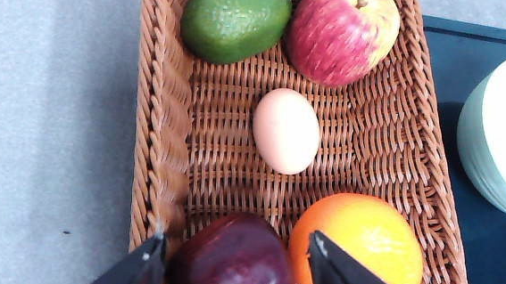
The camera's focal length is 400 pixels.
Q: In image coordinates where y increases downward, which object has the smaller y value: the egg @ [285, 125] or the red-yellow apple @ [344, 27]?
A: The red-yellow apple
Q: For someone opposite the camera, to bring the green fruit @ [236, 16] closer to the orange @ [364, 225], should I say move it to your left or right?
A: Left
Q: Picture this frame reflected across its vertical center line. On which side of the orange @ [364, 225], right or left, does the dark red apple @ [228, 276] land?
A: Right
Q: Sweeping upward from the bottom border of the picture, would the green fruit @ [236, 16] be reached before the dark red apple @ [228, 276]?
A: No
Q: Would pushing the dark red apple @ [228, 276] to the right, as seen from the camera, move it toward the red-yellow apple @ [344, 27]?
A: Yes
